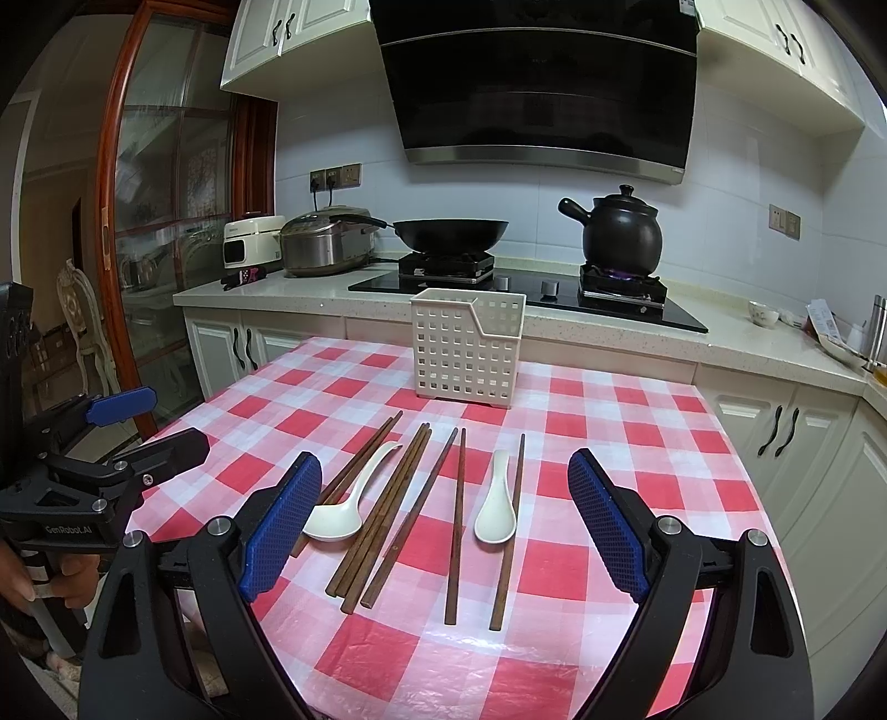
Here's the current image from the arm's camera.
- Q: distance between the rice cooker at (250,238) and the white perforated utensil basket at (466,333) in cm? Write numbers in words.
- one hundred four centimetres
- Which of the two, the wok or the black clay pot, is further from the camera?
- the wok
- Is the white perforated utensil basket's width under 24 centimetres? Answer yes or no.
- yes
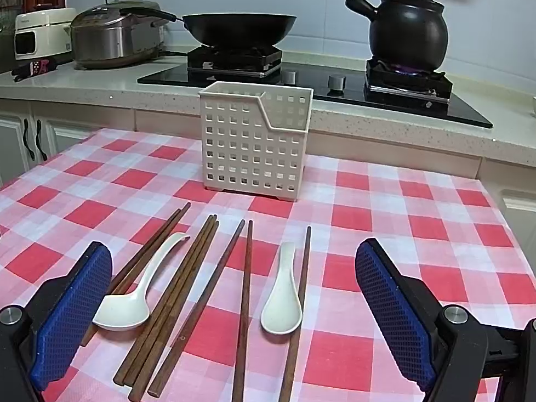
- Q: distance between the black hob at (361,95) and the white perforated utensil basket at (255,127) in cm? Write numbers in words.
- thirty-five centimetres
- Which of the two, the white perforated utensil basket or the wok, is further from the camera?
- the wok
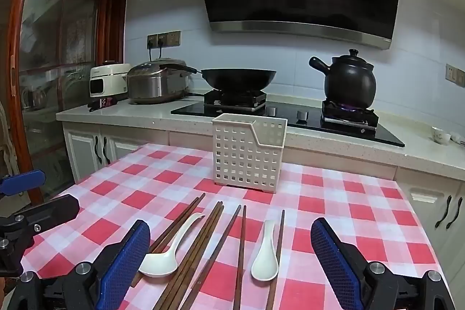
- Q: distance between the black hob at (319,124) and the white perforated utensil basket at (248,144) in cm? Write numbers in words.
- thirty-four centimetres
- Which of the two, the white perforated utensil basket or the wok, is further from the camera?
- the wok
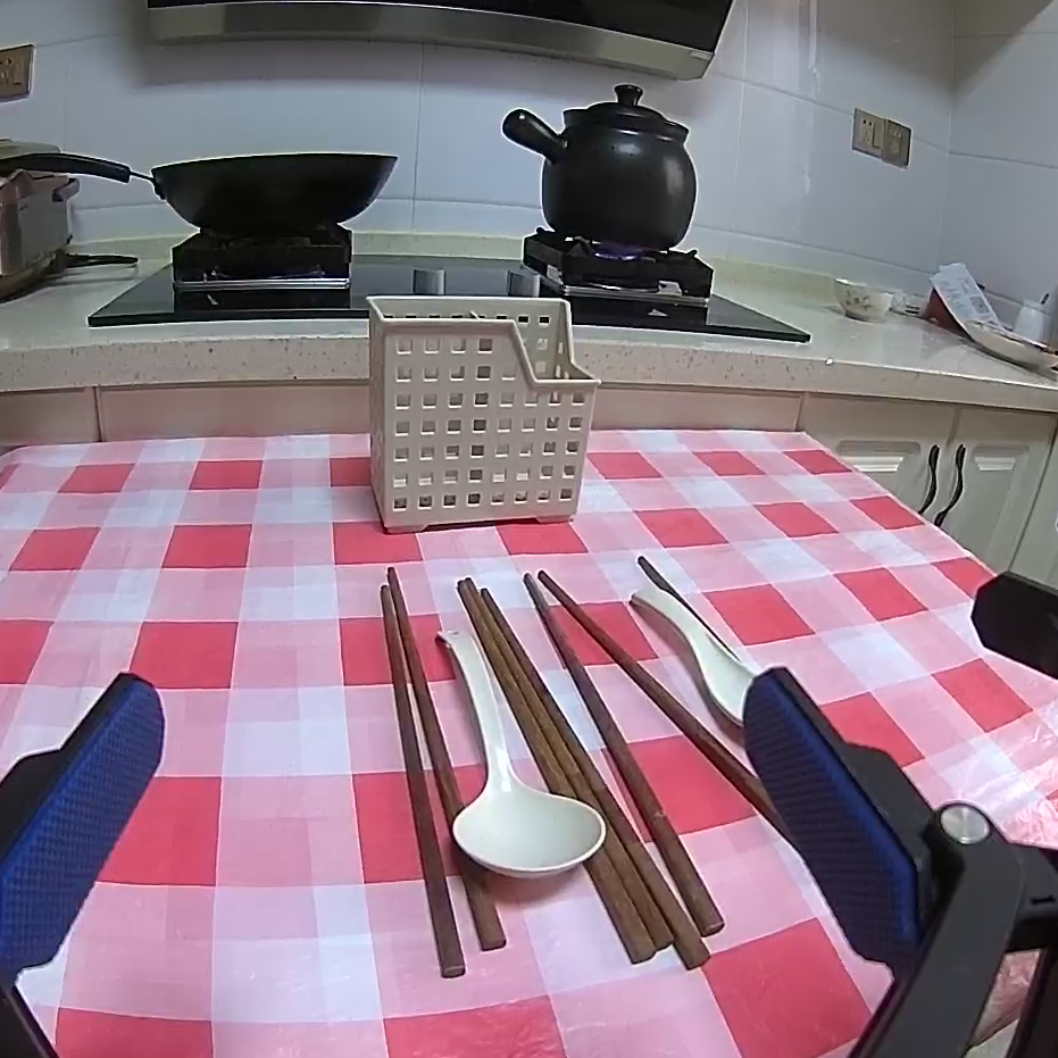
- Q: distance between the perforated cream plastic basket at (478,394) and the wok at (315,189) in cm? Write numbers in words.
- forty-two centimetres
- Which of the two, the black pot at (617,178) or the perforated cream plastic basket, is further from the camera?
- the black pot
